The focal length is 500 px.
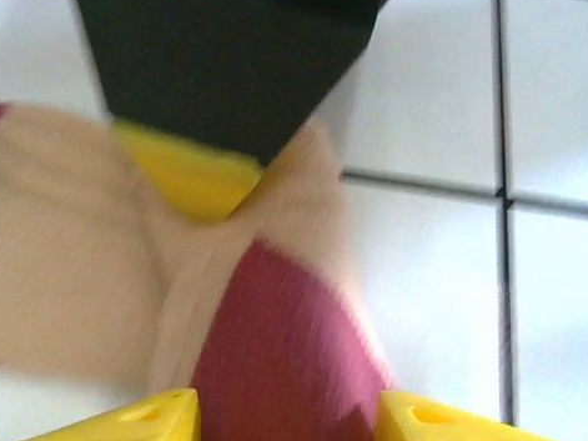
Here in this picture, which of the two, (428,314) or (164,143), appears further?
(428,314)

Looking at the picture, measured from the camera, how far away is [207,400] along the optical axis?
97mm

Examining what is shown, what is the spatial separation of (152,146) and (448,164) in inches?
4.20

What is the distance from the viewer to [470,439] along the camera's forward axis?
72mm

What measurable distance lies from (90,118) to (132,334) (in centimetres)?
7.6

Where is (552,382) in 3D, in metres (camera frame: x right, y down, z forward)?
(0.077, 0.048, 0.147)

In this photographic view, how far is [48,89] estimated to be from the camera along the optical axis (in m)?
0.17

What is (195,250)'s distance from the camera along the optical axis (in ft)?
0.43

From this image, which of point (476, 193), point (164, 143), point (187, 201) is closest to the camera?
point (164, 143)

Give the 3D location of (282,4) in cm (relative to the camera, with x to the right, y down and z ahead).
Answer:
(-0.2, -3.7, 8.6)

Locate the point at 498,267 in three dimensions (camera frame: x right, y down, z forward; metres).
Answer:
(0.065, 0.015, 0.159)

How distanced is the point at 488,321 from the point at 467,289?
1.1 centimetres

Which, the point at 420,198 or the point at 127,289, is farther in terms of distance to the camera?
the point at 420,198

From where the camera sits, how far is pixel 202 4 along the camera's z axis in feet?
0.29

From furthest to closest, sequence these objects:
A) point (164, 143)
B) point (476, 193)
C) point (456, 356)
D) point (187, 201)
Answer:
point (476, 193), point (456, 356), point (187, 201), point (164, 143)

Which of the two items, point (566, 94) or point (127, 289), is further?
point (566, 94)

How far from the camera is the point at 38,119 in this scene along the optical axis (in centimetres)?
15.6

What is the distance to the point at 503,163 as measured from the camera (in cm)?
17.4

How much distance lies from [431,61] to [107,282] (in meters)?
0.14

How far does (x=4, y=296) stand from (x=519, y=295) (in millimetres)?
156

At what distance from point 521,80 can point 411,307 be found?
0.328ft

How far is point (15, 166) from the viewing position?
0.15 m

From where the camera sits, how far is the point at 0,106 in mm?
156
